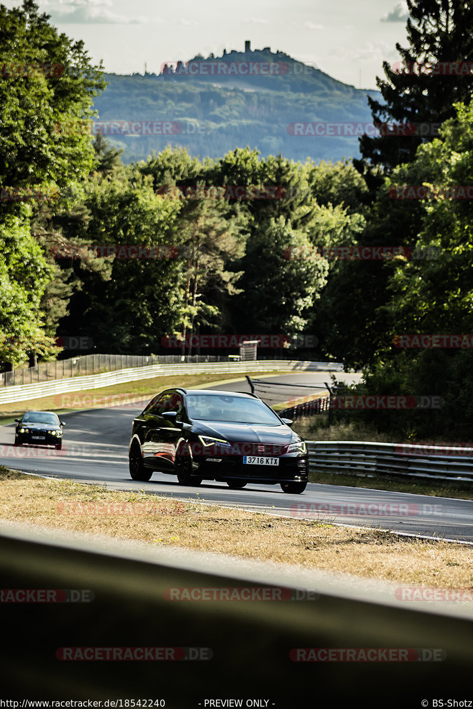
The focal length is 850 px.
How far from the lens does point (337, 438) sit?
1200 inches

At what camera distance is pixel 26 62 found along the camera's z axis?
33.9m

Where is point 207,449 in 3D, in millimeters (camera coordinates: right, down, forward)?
(-435, 1419, 12602)

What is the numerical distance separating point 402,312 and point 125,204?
144 feet

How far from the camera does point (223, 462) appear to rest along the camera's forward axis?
1256 cm

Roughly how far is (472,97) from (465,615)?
4558 cm

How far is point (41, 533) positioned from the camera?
365cm

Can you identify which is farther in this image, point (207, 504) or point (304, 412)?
point (304, 412)

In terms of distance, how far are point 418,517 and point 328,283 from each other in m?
36.6

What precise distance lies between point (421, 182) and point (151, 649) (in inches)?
1601

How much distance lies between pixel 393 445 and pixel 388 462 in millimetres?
1076

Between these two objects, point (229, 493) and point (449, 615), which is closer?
point (449, 615)

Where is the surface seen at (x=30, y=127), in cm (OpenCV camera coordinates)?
(-795, -875, 3272)

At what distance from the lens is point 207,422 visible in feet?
43.1

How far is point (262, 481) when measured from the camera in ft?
42.5

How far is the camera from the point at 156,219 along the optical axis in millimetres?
75125

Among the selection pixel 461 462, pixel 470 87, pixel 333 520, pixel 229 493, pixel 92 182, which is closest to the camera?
pixel 333 520

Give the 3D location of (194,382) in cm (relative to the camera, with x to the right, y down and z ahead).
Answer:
(-312, 207, 6256)

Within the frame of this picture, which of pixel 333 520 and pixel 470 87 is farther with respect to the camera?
pixel 470 87

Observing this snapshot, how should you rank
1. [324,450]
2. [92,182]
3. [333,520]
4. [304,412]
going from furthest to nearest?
[92,182], [304,412], [324,450], [333,520]

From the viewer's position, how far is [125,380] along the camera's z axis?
63.1m

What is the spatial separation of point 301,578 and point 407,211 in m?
41.5

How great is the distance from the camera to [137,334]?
250ft
